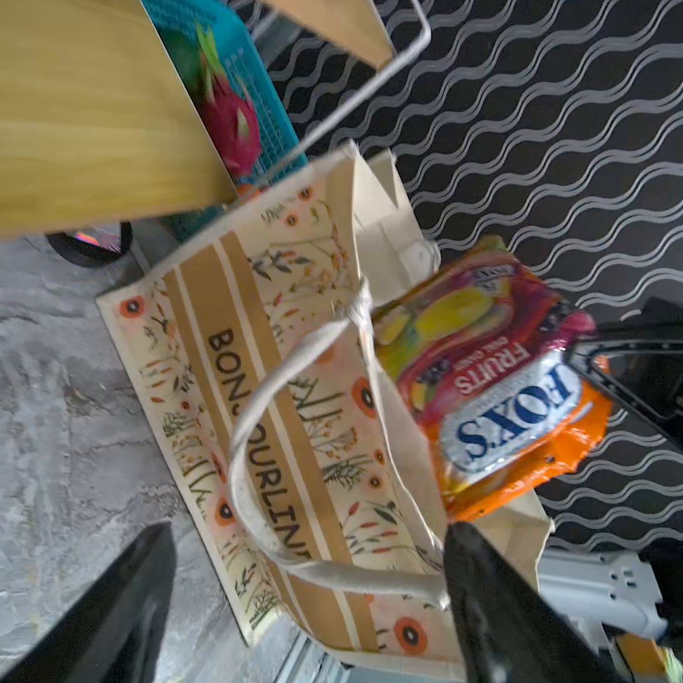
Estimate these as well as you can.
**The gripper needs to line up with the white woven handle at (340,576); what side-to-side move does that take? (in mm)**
21 right

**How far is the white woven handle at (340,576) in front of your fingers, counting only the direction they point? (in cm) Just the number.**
10.7

